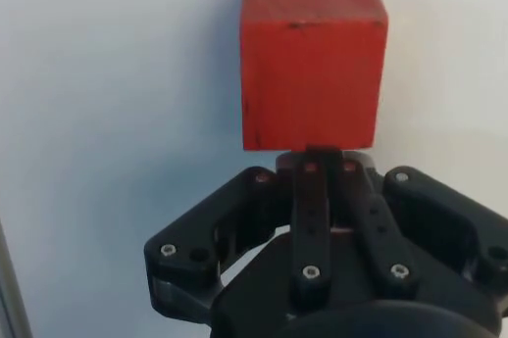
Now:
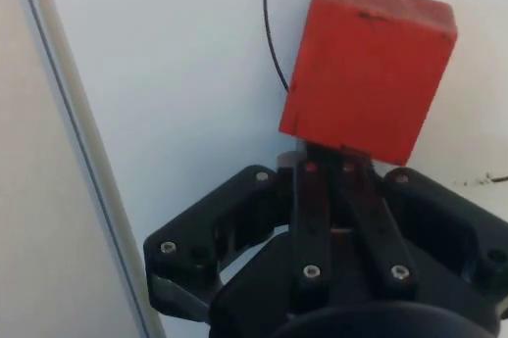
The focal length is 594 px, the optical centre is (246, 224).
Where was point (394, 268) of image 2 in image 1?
moved
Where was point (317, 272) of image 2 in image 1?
moved
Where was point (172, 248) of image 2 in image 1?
moved
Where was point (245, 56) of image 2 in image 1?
out of view
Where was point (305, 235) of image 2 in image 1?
moved
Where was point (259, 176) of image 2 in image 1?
moved
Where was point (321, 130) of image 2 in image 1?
moved
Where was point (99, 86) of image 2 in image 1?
out of view
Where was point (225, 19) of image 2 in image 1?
out of view
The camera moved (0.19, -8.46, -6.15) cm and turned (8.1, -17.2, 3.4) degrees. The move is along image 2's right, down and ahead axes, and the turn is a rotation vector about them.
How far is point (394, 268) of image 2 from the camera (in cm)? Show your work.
Match in image 1: it moved, so can't triangulate
Depth ~ 13.3 cm
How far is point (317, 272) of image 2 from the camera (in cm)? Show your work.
Match in image 1: it moved, so can't triangulate
Depth ~ 13.3 cm
